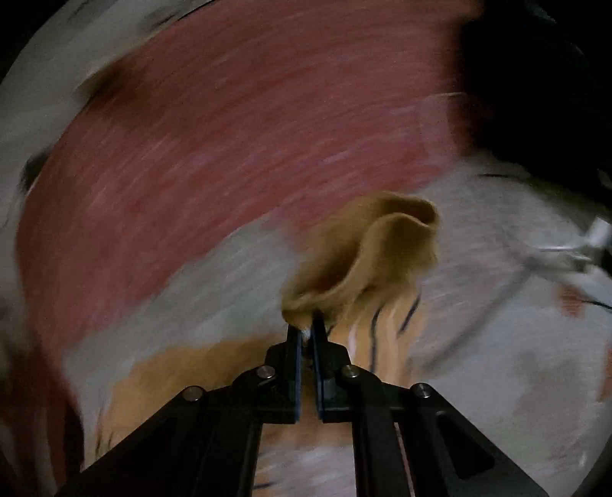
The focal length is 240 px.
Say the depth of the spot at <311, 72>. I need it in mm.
299mm
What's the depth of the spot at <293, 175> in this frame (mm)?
365mm
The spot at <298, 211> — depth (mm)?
379mm
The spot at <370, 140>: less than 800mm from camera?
yes
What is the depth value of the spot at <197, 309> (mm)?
368mm
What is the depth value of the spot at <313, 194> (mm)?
377mm
